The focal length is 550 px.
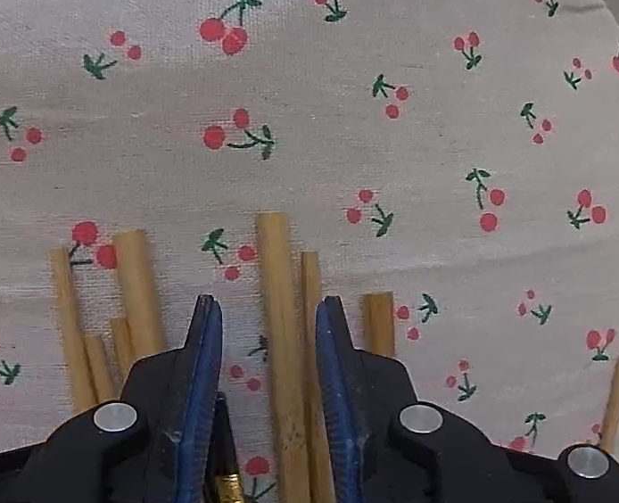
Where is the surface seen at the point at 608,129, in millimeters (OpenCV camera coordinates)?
(108, -40, 173)

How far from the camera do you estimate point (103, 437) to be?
75mm

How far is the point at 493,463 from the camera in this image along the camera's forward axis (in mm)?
74

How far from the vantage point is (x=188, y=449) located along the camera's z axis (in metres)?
0.078

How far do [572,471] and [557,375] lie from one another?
0.326 feet

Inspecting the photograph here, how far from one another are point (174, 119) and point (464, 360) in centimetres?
10.3

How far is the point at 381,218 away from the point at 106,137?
0.074m

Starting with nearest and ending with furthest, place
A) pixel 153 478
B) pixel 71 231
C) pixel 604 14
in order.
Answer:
pixel 153 478
pixel 71 231
pixel 604 14

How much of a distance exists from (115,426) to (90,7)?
0.337 ft

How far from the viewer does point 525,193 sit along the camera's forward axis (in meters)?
0.160

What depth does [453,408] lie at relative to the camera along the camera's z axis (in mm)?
152

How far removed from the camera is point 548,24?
0.167 m

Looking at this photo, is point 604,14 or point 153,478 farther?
point 604,14

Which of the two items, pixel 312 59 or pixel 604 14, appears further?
pixel 604 14

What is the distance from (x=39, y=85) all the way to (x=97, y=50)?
17 mm

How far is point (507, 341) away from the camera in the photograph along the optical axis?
0.157 meters

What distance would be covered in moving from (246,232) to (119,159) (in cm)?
3.6

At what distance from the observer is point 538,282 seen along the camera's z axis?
160 millimetres

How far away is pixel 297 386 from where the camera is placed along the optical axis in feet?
0.451

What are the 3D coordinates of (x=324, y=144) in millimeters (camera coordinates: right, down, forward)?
(4, -28, 141)

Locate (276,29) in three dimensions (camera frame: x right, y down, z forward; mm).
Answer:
(-8, -57, 134)

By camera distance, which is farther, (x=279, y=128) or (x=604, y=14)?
(x=604, y=14)

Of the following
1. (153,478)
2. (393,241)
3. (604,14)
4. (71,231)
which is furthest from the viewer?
(604,14)
